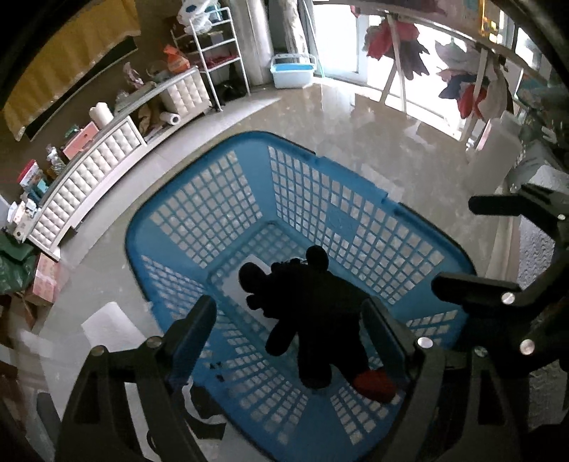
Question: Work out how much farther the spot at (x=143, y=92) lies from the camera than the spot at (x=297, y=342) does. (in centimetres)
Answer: Depth-wise, the spot at (x=143, y=92) exceeds the spot at (x=297, y=342) by 72.2 cm.

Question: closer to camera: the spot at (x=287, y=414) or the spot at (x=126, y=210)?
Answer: For the spot at (x=287, y=414) versus the spot at (x=126, y=210), closer to the camera is the spot at (x=287, y=414).

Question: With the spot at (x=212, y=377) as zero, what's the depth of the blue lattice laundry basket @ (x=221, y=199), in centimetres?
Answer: The range offset of the blue lattice laundry basket @ (x=221, y=199) beyond the spot at (x=212, y=377) is 12.8 cm.

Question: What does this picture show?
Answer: A gripper is held over a blue lattice basket with a black plush toy inside, in a cluttered room with a shiny floor and clothes hanging in the background.

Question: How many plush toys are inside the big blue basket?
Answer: Just one

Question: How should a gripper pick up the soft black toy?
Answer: Close gently around its body and lift it straight up, clear of the sides around it.

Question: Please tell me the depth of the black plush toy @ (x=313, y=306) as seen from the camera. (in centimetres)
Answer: The range from the camera to the black plush toy @ (x=313, y=306) is 16.3 cm.

